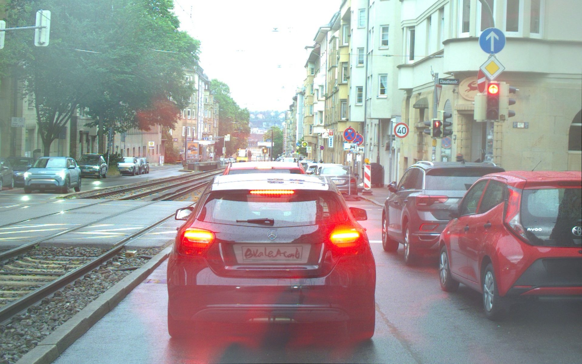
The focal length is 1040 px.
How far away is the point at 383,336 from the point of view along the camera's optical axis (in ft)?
27.4

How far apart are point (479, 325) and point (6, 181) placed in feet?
124

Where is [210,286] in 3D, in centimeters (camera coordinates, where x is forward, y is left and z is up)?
(846, 64, -88)

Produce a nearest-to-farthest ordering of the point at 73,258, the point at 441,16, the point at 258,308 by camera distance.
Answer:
the point at 258,308
the point at 73,258
the point at 441,16

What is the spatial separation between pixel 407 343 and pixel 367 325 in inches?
25.2

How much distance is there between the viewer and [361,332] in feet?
27.4

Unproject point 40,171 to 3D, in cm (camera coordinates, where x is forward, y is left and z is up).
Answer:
(4408, 1053, 28)

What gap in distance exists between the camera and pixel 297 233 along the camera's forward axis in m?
8.43

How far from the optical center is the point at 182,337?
8.71 metres

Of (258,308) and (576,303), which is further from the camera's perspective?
(576,303)

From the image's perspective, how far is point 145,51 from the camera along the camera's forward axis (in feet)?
196

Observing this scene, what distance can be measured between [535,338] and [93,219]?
647 inches

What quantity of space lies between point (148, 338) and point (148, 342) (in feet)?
1.40

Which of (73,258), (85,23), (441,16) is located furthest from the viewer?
(85,23)

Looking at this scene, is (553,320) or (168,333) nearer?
(168,333)

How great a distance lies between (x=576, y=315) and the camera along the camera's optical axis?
1012 centimetres

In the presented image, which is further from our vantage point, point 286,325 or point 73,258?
point 73,258

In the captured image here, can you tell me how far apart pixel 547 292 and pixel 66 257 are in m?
9.52

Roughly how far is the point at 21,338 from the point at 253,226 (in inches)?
97.4

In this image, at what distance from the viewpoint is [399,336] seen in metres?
9.13

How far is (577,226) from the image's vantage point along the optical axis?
9865 mm

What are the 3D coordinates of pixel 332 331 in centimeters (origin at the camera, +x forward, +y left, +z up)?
(839, -35, -123)

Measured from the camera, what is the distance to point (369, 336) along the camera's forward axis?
8.38 m
